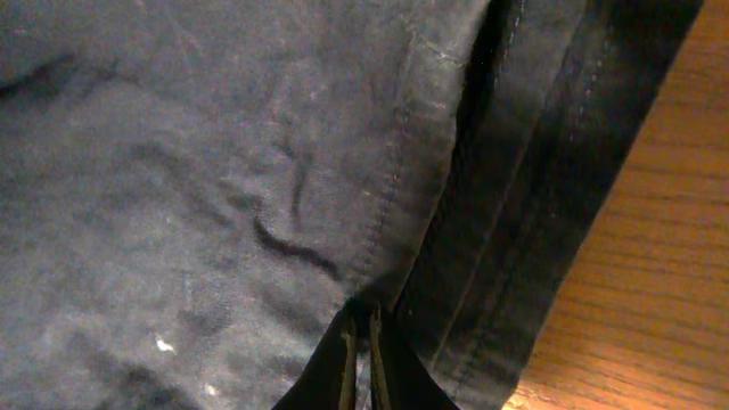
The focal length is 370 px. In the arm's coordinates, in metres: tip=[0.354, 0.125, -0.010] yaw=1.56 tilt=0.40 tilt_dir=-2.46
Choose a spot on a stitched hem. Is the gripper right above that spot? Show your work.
Stitched hem: at (399, 205)
Where the gripper would land: (366, 329)
Gap right in the image ≈ 0.009 m
Gap up in the image ≈ 0.034 m
Image right, in the arm's axes = (cos(yaw), sin(yaw)) = (cos(1.56), sin(1.56)) = (0.011, 1.000)
Image up, in the arm's axes = (-sin(yaw), cos(yaw)) = (-1.000, 0.011)
Move = gap right × image right + gap up × image up = 0.009 × (0.011, 1.000) + 0.034 × (-1.000, 0.011) = (-0.034, 0.009) m
New position = tip + move = (0.354, 0.125) + (-0.034, 0.009) = (0.320, 0.134) m
Distance to move = √((-0.034)² + 0.009²) = 0.035 m
Lined up (within 0.02 m)? 0.035 ≥ 0.02, so no
